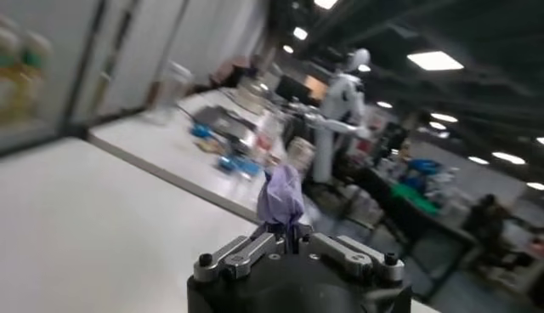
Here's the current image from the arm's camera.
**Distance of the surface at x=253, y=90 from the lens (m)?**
about 2.26 meters

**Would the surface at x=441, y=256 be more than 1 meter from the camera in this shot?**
yes

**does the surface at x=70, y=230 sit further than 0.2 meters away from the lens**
yes

